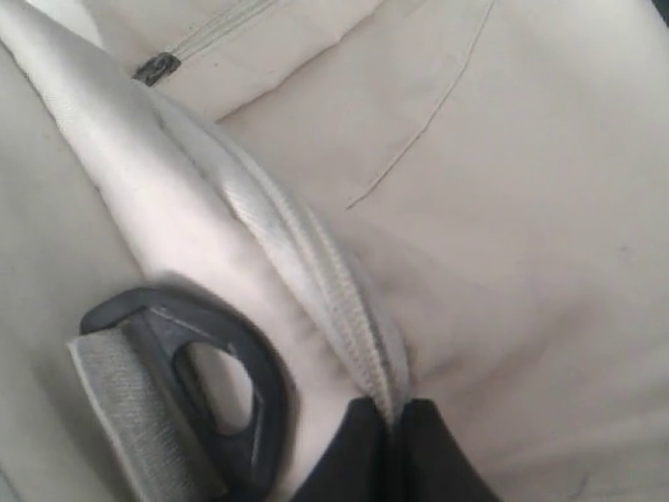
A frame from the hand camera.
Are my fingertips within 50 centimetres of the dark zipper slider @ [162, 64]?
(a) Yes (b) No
(a)
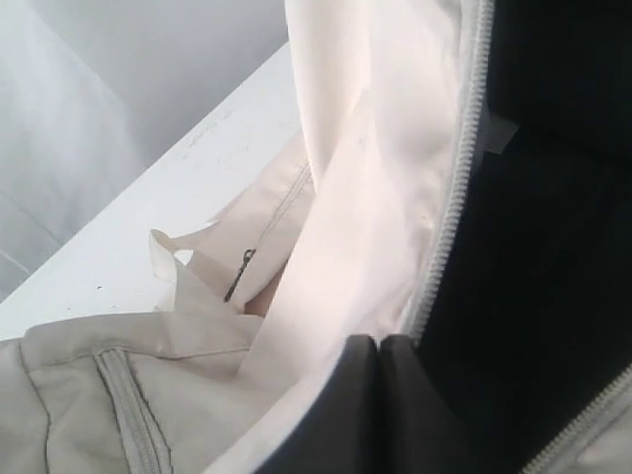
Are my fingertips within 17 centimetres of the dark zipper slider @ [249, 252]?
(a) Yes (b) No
(b)
